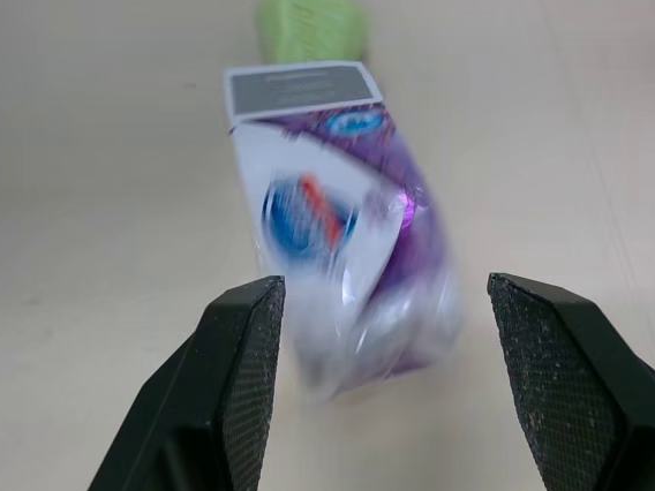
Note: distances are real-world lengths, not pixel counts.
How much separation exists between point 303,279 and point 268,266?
14 millimetres

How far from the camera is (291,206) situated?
0.16m

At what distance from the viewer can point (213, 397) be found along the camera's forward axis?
6.1cm

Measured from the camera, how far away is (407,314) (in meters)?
0.15

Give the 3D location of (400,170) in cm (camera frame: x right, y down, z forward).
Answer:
(2.9, -2.9, 17.6)

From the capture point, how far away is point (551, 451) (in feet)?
0.24

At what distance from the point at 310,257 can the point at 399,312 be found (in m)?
0.04

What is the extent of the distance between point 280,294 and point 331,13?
0.653 feet

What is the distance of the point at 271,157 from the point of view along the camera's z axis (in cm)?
17.1

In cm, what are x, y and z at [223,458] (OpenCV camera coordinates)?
(-1.4, 2.9, 6.1)

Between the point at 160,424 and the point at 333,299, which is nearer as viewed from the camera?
the point at 160,424

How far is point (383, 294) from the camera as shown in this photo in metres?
0.15

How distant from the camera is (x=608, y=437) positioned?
2.29 inches

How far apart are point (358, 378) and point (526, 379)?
0.244ft

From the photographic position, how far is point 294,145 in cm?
17.5

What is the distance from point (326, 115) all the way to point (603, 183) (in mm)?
207

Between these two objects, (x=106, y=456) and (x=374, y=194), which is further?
(x=374, y=194)

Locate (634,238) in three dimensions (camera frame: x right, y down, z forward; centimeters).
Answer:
(19.5, -0.5, 27.5)

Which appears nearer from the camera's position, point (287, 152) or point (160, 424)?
point (160, 424)

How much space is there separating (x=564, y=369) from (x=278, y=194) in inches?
4.53

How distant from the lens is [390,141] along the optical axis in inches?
7.32
